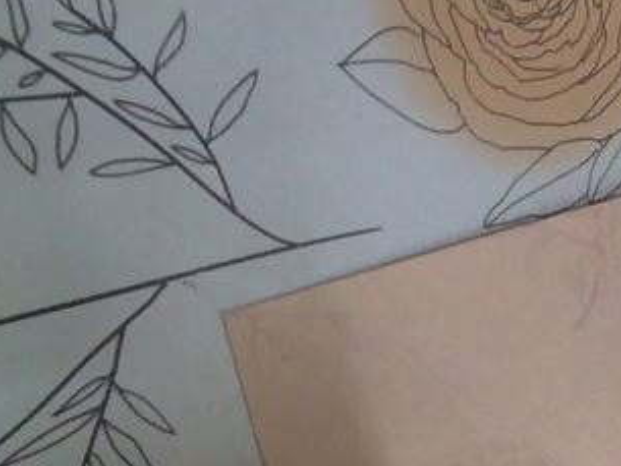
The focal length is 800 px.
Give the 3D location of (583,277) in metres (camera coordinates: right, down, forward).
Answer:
(0.034, 0.006, 0.097)

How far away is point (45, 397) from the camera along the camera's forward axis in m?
0.078

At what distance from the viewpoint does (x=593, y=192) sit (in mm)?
99

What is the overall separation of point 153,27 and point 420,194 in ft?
0.109

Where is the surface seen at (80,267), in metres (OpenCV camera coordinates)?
(-0.022, 0.004, 0.079)

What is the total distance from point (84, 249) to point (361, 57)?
36mm

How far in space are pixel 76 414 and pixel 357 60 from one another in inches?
1.86

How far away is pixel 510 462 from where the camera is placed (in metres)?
0.093

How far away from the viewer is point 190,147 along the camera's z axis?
0.272ft

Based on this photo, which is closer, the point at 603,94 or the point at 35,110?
the point at 35,110

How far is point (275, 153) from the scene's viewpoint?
86 millimetres

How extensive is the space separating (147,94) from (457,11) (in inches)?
1.44

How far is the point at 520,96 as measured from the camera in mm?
96

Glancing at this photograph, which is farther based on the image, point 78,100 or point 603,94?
point 603,94

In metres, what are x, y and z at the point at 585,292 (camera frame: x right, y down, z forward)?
(0.035, 0.007, 0.097)

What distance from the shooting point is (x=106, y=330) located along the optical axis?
0.262ft

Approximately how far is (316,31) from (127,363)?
0.040 meters

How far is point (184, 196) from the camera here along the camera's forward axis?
8.3 cm

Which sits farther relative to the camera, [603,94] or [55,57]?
[603,94]

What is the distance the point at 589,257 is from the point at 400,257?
0.026 meters

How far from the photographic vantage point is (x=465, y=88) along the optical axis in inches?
3.67
